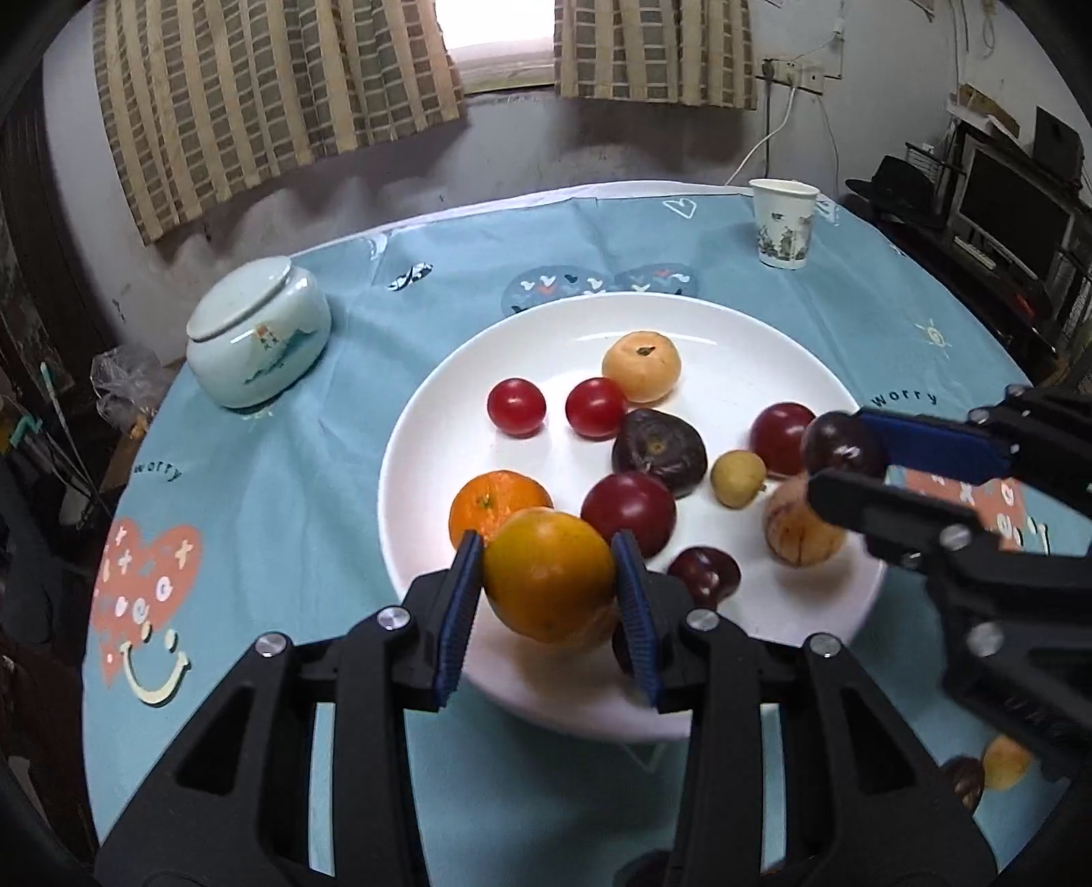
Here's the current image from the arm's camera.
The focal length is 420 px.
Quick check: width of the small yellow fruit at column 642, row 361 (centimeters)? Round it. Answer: 4 cm
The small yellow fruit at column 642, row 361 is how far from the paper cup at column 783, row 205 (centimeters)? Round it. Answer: 25 cm
